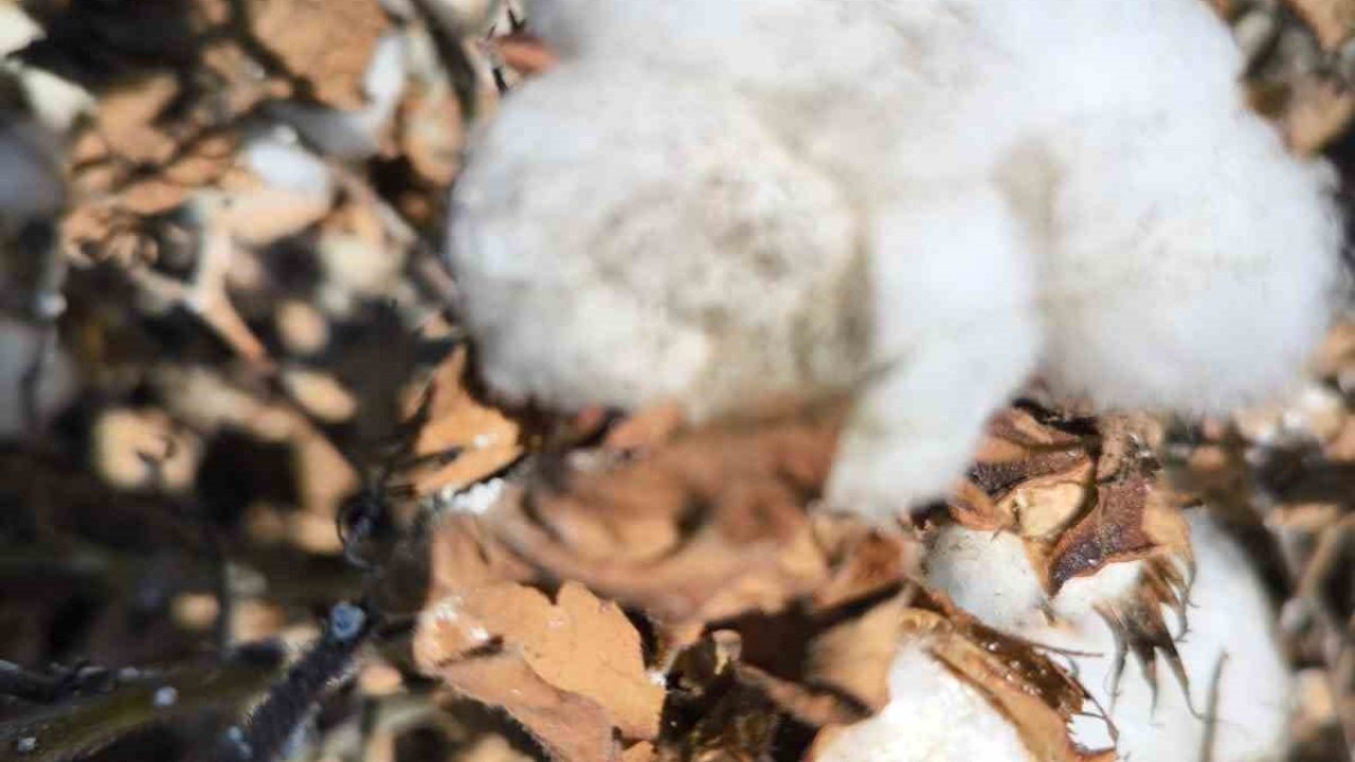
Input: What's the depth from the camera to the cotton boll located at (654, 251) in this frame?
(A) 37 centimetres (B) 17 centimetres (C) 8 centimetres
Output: (B) 17 centimetres
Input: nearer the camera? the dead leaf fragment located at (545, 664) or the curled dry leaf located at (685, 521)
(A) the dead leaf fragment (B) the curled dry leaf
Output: (B) the curled dry leaf
